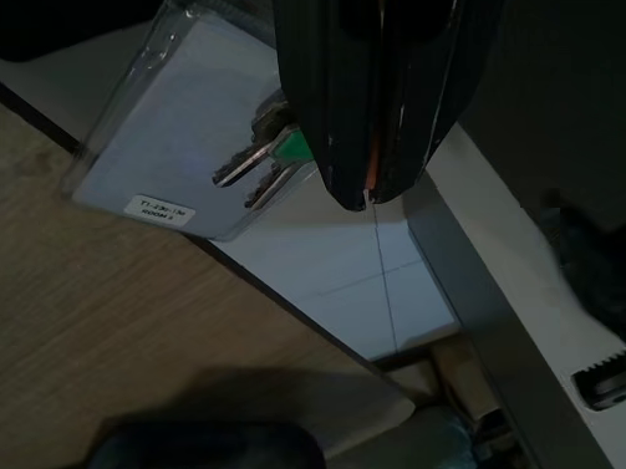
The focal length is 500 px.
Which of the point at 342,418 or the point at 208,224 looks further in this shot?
the point at 342,418

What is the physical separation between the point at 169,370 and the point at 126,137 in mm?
147

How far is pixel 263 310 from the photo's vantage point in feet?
0.782

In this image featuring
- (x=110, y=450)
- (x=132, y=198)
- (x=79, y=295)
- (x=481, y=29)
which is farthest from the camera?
(x=110, y=450)

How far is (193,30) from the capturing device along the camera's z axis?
0.413ft

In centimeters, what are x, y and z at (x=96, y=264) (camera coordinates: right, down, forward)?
(-8.2, 1.1, 19.0)

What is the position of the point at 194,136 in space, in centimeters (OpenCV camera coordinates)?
(-3.5, -2.9, 14.9)

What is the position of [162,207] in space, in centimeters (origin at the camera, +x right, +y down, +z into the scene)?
(-5.1, -0.9, 17.0)

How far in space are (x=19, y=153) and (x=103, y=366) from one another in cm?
12.3

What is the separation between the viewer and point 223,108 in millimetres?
143

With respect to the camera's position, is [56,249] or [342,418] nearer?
[56,249]

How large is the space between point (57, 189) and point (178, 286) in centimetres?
6.6

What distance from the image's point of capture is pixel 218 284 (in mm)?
216

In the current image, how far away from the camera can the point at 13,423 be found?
0.828 feet

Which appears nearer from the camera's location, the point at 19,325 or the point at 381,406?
the point at 19,325

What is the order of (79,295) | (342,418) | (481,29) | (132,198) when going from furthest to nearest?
(342,418), (79,295), (132,198), (481,29)

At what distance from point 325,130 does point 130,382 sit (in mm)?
219

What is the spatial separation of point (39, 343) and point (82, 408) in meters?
0.063

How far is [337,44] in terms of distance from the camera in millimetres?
65

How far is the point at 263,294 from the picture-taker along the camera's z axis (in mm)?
230

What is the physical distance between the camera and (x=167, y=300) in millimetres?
215

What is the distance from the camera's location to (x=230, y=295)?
223 mm

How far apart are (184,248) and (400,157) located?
0.130m
